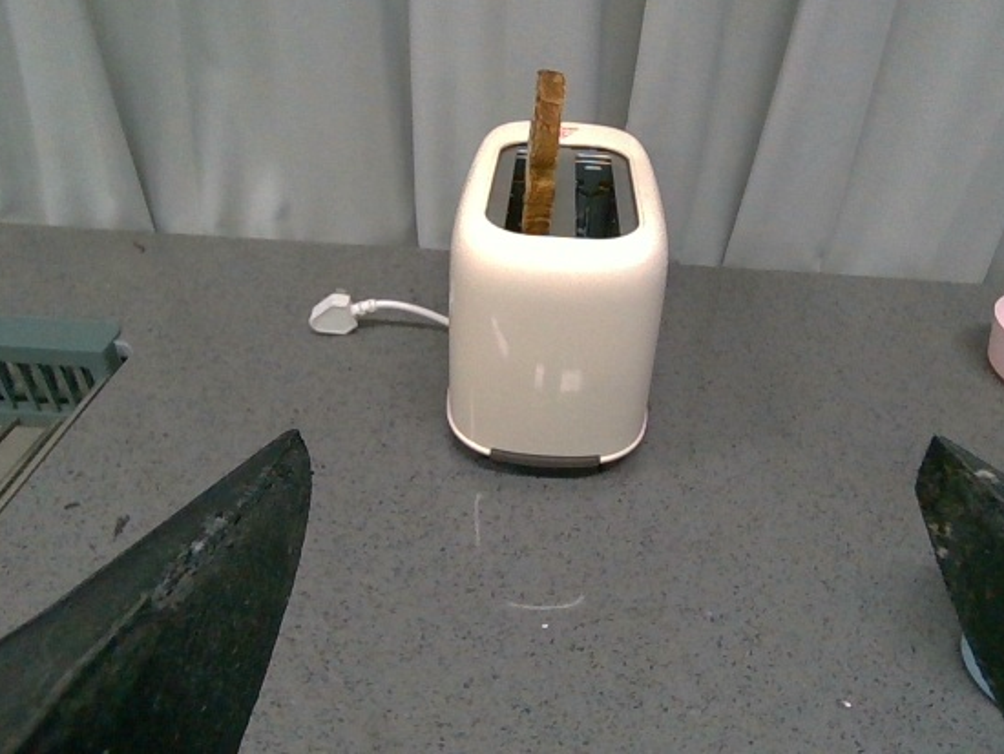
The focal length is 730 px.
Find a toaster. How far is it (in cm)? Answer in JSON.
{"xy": [555, 311], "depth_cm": 40.5}
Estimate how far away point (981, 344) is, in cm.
63.8
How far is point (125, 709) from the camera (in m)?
0.063
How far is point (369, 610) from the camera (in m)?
0.389
